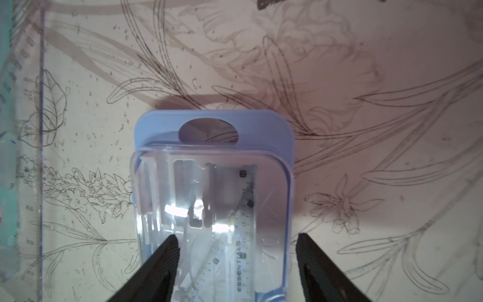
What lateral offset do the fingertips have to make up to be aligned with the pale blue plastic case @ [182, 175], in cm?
left 3.4
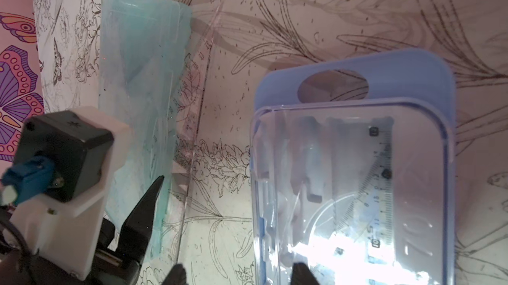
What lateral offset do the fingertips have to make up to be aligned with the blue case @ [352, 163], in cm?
right 5.8
